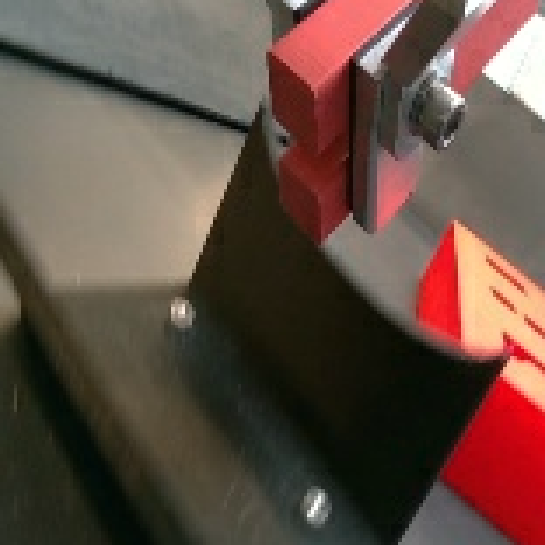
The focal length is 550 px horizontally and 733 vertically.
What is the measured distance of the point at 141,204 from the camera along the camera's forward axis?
28.7 cm

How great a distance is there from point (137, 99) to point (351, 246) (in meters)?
0.175

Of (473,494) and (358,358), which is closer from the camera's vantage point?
(358,358)

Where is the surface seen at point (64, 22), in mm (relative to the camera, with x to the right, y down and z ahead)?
(-127, -116, 348)

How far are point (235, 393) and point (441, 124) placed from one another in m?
0.120

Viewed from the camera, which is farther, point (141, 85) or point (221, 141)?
point (221, 141)

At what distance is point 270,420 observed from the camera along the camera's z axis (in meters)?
0.204

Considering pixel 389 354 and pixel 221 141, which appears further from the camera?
pixel 221 141

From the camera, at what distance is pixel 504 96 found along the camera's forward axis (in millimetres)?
581

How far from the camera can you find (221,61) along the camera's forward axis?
46.2 cm

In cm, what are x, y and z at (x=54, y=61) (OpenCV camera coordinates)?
(-13.1, -9.6, 34.1)

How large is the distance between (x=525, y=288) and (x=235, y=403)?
29.5 cm

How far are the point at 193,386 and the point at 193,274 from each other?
55 millimetres

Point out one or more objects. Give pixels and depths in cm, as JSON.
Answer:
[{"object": "notch", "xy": [326, 403], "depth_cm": 20.1}]

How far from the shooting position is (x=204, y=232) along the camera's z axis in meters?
0.303

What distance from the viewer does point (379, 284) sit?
39.7cm

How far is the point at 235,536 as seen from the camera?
6.25 inches

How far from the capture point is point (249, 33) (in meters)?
0.497
